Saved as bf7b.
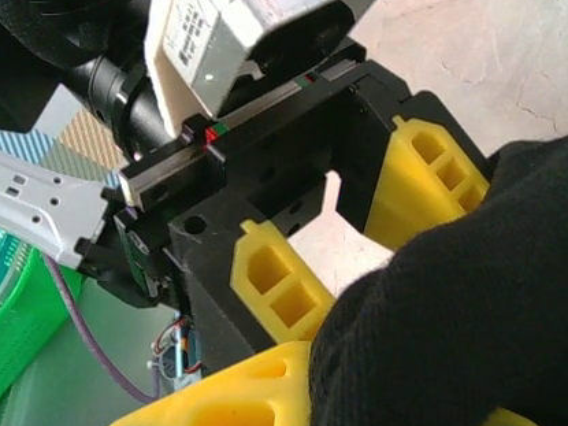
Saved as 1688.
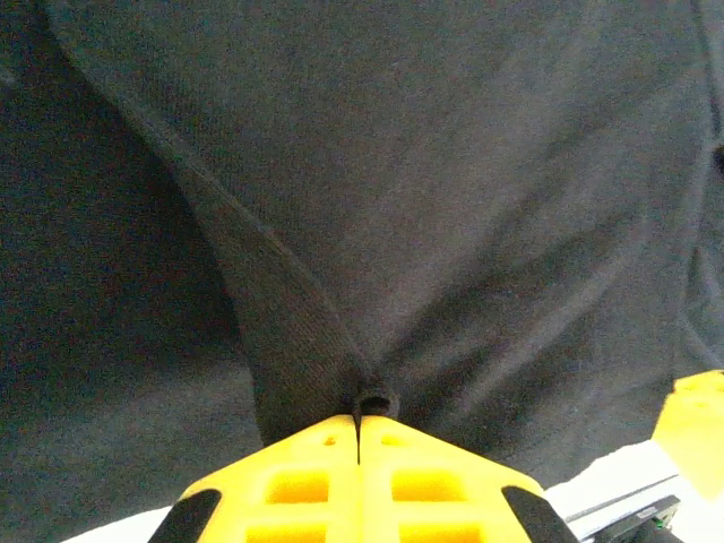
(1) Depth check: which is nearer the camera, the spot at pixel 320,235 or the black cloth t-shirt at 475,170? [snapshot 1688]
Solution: The spot at pixel 320,235
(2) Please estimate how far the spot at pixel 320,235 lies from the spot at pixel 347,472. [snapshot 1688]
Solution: About 63 mm
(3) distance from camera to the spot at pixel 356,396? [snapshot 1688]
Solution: About 104 mm
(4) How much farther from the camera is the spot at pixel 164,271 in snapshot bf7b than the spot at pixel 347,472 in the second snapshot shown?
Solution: 101 mm
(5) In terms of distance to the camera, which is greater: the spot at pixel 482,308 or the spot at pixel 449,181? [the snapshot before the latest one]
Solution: The spot at pixel 449,181
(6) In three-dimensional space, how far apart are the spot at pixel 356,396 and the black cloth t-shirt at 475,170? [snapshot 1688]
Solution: About 80 mm
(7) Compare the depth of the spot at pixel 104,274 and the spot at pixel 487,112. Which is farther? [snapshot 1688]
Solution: The spot at pixel 487,112
